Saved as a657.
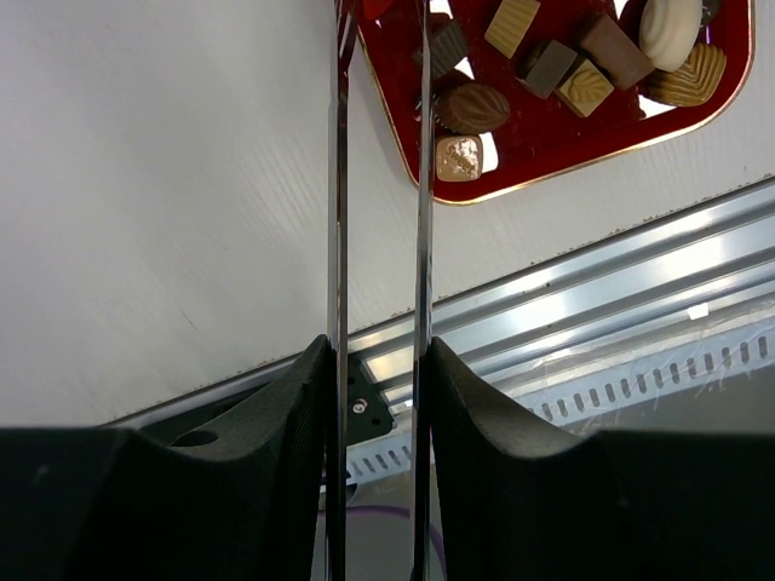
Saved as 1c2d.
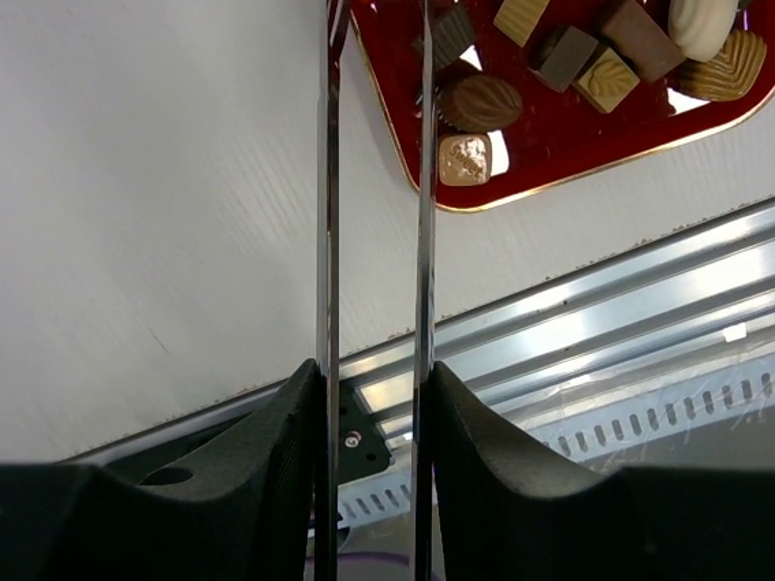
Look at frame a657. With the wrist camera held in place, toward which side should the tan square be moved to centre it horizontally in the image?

left

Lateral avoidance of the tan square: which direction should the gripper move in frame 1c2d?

left

